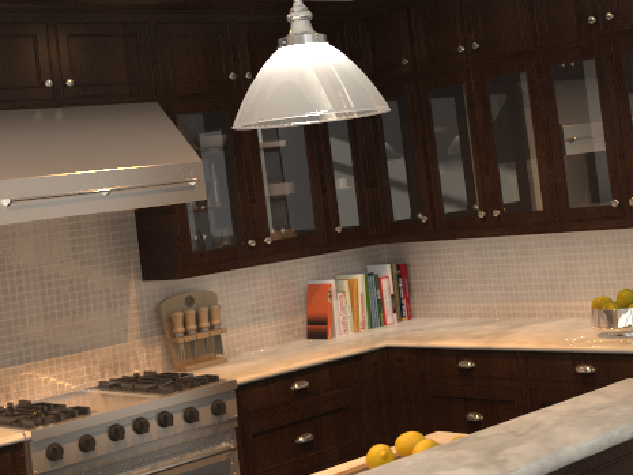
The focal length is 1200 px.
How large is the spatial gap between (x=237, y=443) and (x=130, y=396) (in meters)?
0.49

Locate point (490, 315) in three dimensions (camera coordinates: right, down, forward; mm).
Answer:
(875, 389, 6029)

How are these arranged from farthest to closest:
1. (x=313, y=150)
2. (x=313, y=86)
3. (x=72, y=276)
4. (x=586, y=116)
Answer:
1. (x=313, y=150)
2. (x=72, y=276)
3. (x=586, y=116)
4. (x=313, y=86)

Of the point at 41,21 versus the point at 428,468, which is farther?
the point at 41,21

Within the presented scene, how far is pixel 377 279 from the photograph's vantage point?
248 inches

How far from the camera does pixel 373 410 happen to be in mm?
5672

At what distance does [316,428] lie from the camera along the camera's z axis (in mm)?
5482

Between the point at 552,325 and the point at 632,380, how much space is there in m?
2.47

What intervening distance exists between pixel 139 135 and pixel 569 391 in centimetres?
208

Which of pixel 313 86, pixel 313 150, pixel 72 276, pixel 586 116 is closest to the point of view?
pixel 313 86

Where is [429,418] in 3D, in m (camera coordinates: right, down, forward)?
(0.52, 0.83, 5.58)

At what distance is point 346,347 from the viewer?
5674 mm

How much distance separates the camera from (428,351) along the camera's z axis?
5.53 meters

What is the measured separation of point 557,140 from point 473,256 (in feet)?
3.51

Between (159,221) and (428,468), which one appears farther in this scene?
(159,221)

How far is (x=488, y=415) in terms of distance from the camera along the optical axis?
530 cm

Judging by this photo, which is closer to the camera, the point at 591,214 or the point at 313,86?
the point at 313,86

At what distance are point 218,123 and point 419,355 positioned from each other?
55.8 inches

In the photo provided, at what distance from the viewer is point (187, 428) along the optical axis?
4.99 metres

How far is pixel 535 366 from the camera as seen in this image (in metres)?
5.04

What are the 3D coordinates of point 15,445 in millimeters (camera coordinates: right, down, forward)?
(-1086, 750, 4599)

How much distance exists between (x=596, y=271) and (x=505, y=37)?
1.16m

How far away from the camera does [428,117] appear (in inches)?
227
